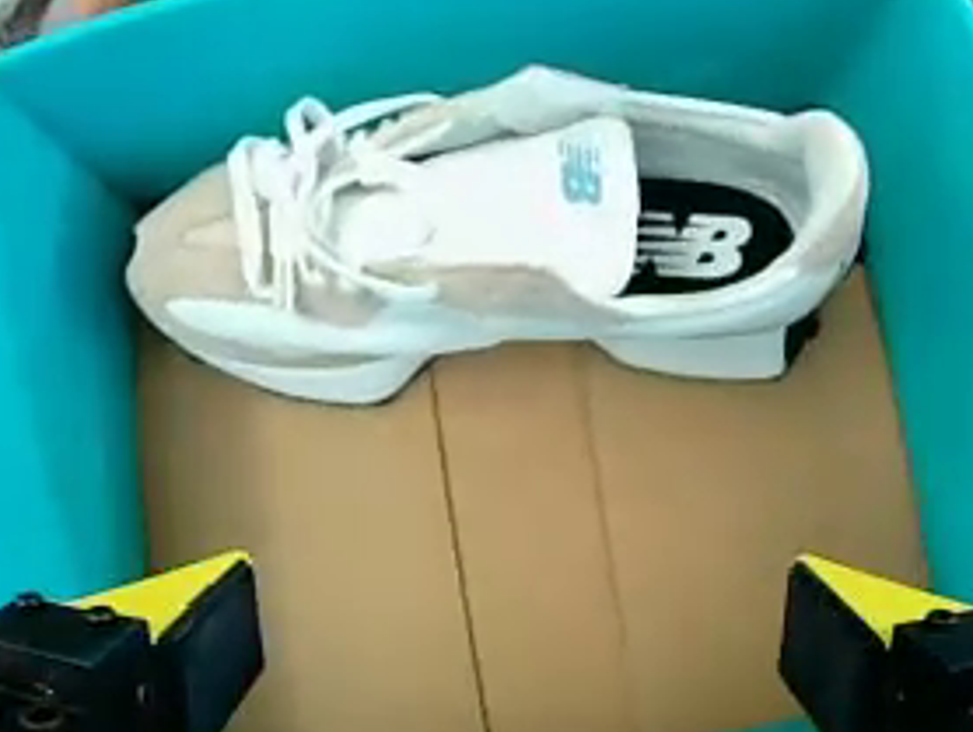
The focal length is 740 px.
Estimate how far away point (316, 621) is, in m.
0.286
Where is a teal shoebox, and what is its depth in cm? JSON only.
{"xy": [789, 15], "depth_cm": 27.8}
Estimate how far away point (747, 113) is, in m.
0.251
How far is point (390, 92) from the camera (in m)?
0.293
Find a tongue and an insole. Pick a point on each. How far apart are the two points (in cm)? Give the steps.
Tongue: at (547, 201), depth ~ 23.4 cm
Insole: at (708, 236), depth ~ 28.8 cm
Gap in the image plane ~ 6.7 cm
Depth gap = 28.8 - 23.4 = 5.4 cm
Distance = sqrt(gap in the image plane**2 + depth gap**2) = sqrt(6.7**2 + 5.4**2) = 8.6 cm
